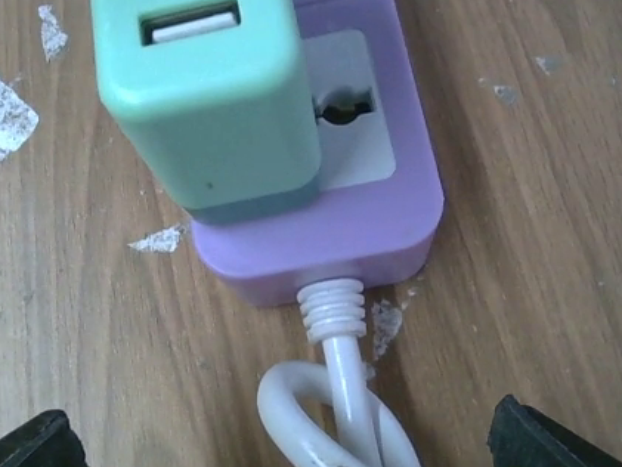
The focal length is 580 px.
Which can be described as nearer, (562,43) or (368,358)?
(368,358)

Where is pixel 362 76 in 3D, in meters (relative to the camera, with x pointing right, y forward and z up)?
(0.010, 0.117, 0.031)

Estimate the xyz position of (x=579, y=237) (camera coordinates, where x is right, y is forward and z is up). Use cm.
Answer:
(6.6, 14.5, -0.1)

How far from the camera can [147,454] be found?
0.13 metres

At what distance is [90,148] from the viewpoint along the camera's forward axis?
0.491ft

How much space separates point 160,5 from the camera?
71mm

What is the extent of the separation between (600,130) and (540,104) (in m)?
0.02

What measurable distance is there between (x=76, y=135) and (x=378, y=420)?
105 mm

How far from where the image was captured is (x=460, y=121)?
153 mm

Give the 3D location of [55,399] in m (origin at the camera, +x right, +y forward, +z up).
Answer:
(-0.060, 0.133, -0.039)

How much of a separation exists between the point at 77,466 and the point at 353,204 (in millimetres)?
65

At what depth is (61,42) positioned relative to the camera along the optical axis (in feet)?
0.52

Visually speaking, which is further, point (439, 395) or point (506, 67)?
point (506, 67)

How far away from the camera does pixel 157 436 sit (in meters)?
0.13

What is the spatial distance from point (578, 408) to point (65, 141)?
14.3 cm

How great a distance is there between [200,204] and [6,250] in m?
0.08

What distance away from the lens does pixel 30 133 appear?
0.494 ft

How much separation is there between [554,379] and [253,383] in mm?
70

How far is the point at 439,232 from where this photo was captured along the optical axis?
14.5cm

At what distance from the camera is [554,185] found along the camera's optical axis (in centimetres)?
14.8
